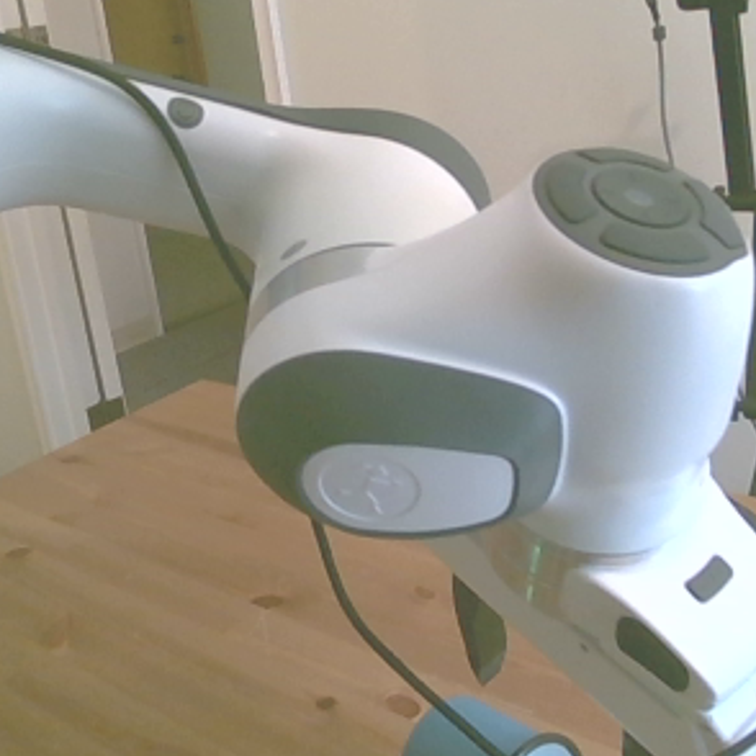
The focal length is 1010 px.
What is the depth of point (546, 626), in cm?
45.3
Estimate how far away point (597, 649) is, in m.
0.428
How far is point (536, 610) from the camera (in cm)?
45.4
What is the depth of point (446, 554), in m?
0.499
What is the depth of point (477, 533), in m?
0.471
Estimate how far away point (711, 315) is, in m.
0.305
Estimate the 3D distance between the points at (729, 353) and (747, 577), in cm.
11.1
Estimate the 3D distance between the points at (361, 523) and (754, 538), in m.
0.161
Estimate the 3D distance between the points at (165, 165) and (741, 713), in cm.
29.9
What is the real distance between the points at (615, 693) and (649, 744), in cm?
3.4
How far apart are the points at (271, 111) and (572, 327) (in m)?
0.168
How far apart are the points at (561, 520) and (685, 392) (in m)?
0.076
